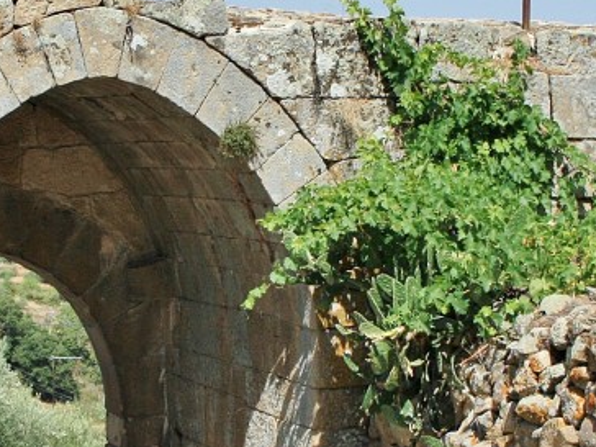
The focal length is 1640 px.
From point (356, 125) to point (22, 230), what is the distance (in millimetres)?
2622

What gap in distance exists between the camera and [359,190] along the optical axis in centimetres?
773

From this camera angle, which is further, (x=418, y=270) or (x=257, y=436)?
(x=257, y=436)

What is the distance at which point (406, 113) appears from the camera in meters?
8.32

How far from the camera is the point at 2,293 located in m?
31.0

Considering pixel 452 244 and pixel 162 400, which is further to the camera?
pixel 162 400

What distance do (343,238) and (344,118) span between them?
756mm

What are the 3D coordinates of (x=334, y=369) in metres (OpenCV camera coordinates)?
(0.18, 0.72, 8.14)

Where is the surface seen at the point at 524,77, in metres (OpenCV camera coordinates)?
(1.17, -0.75, 8.57)

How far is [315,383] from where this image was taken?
323 inches

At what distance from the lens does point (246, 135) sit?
8.02m

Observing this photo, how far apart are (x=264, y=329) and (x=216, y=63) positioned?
62.5 inches

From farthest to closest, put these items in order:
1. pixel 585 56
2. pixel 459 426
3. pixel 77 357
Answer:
pixel 77 357
pixel 585 56
pixel 459 426

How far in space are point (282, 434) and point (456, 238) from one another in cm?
165

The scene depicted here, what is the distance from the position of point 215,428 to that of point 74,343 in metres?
19.4

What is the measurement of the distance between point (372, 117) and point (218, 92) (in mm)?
830

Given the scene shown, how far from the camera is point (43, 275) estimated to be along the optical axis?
10143 mm

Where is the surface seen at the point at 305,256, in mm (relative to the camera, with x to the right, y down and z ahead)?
(33, 153, 7635)

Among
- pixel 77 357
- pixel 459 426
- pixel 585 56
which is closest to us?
pixel 459 426

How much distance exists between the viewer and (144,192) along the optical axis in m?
9.73

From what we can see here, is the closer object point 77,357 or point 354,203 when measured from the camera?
point 354,203

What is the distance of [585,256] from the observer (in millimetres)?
7207

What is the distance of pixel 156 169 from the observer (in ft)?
30.3
